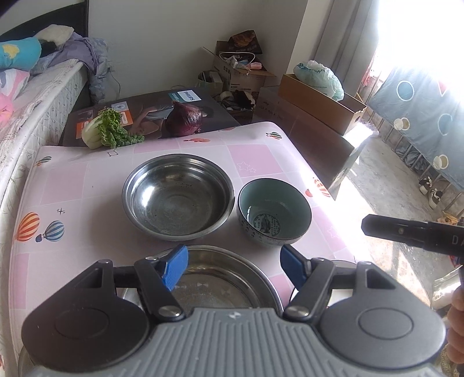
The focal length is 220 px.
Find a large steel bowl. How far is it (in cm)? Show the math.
Location: (178, 200)
Edge pixels: (123, 206), (233, 188)
Size in the image = √((233 - 123)² + (206 - 188)²) = 111 px
Real size ≈ 16.6 cm
Distance from the camera = focal length · real size / size in the image = 220 · 16.6 / 111 = 32.9 cm
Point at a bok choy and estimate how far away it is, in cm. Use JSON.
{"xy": [101, 133], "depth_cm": 42.8}
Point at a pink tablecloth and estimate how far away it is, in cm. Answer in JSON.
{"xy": [72, 188], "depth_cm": 32.9}
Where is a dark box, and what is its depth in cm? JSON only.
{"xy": [150, 110], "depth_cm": 63.7}
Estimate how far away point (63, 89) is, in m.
0.671
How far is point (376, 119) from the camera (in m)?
1.917
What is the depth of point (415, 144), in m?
1.555
